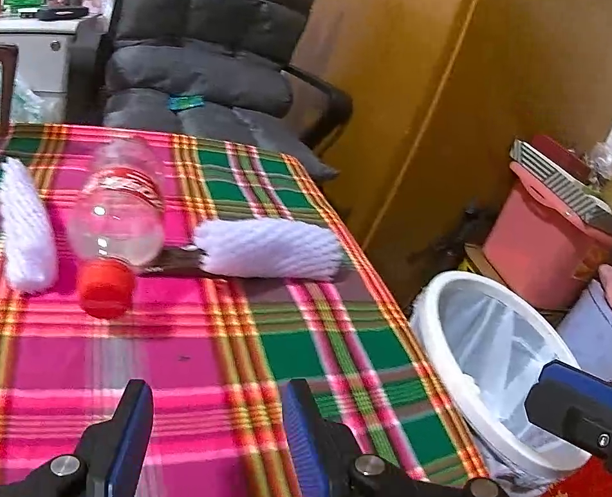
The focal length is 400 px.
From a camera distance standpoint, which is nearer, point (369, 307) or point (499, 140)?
point (369, 307)

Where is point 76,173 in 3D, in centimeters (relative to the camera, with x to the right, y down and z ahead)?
(-20.2, -7.2, 31.0)

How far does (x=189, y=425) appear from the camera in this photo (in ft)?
0.566

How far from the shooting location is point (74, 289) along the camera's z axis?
0.687ft

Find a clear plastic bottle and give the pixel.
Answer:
(119,210)

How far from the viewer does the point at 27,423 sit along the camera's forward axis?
0.134m

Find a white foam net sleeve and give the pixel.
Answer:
(26, 229)

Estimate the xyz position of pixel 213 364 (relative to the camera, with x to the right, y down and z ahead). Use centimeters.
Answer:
(-5.0, 6.5, 20.9)

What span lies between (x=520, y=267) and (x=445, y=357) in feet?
1.669

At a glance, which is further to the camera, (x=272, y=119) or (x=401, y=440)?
(x=272, y=119)

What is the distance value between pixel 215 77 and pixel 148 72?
140 mm

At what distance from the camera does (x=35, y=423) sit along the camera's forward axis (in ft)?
0.446

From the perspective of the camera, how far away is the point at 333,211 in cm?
42.3

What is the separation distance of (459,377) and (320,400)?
0.122 m

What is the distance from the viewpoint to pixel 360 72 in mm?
794

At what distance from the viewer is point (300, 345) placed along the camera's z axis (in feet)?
0.807

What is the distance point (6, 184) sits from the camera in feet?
0.699

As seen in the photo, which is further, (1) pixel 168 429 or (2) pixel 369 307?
(2) pixel 369 307
